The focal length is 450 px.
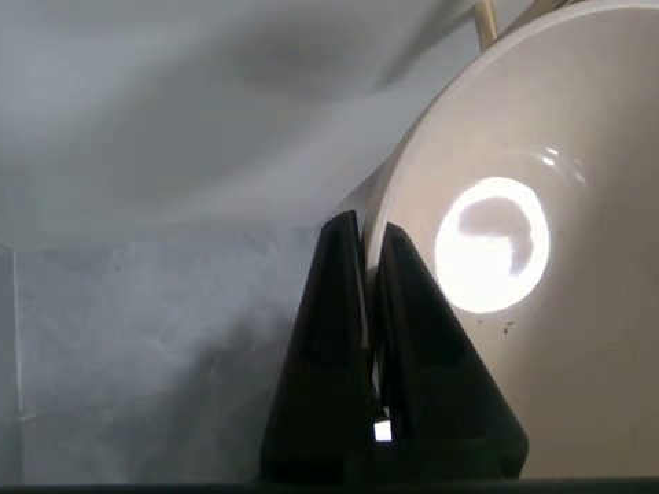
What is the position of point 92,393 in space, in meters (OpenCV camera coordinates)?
(-0.346, 0.214, 0.645)

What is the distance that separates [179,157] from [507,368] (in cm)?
26.2

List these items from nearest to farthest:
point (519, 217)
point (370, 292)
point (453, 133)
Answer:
point (370, 292) < point (453, 133) < point (519, 217)

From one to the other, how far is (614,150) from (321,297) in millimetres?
135

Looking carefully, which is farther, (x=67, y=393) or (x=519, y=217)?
(x=67, y=393)

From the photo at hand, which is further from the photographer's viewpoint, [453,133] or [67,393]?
[67,393]

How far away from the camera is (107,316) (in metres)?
0.67

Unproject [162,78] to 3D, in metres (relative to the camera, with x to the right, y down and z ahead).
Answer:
(-0.083, -0.083, 0.221)

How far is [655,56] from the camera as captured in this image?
12.9 cm

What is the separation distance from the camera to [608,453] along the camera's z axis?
150 millimetres

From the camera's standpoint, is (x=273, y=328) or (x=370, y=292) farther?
(x=273, y=328)

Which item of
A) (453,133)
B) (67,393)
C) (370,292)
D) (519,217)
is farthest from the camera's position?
(67,393)

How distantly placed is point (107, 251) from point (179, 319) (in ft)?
0.49

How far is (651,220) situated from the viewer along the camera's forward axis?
0.17 metres

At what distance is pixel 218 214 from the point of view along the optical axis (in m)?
0.54

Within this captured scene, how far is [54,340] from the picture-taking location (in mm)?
640

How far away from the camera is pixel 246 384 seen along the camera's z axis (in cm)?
71.2

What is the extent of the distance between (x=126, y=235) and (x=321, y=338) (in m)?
0.55

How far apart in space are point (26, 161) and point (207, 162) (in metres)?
0.12

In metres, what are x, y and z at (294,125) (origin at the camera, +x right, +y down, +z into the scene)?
(-0.024, -0.082, 0.304)

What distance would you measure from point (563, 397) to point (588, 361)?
18 millimetres

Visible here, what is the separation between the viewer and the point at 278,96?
259mm

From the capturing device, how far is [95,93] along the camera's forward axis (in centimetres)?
22.5
